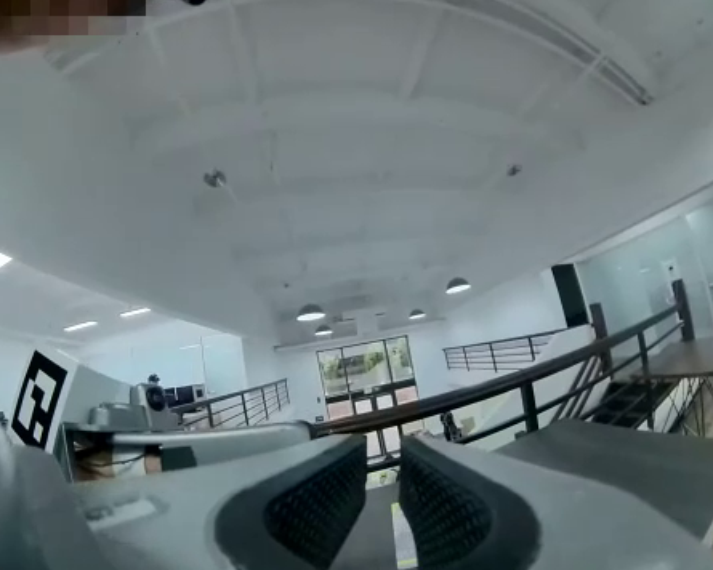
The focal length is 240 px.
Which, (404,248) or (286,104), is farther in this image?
(404,248)

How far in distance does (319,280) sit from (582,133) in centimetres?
563.8

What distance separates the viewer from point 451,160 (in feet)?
9.915

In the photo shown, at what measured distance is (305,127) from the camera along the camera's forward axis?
7.653 ft

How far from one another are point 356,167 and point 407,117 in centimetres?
89.8

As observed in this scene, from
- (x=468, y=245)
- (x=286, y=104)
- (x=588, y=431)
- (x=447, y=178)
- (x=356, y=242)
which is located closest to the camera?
(x=588, y=431)

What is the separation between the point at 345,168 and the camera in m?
2.996

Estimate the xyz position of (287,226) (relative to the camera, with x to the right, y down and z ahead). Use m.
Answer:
(-1.122, -0.957, 3.899)

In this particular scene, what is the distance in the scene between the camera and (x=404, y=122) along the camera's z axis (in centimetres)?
241.0

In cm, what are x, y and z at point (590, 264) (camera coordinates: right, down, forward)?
(491.8, -57.9, 379.1)

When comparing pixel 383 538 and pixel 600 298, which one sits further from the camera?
pixel 600 298

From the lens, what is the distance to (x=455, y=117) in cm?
235.2

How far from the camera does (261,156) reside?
8.405 ft

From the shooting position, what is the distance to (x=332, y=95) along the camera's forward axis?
2.036m

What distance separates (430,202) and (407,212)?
16.26 inches

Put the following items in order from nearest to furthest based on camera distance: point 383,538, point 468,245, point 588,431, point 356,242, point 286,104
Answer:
point 383,538 → point 588,431 → point 286,104 → point 356,242 → point 468,245

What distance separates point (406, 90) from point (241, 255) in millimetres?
3670

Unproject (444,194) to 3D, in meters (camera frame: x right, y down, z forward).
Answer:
(1.393, -1.496, 3.674)

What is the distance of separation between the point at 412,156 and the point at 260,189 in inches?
78.65

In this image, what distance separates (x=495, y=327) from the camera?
5.466 metres

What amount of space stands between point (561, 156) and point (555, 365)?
3.700 meters

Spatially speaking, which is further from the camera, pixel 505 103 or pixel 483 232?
pixel 483 232

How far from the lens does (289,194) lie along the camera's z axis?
3.239 m
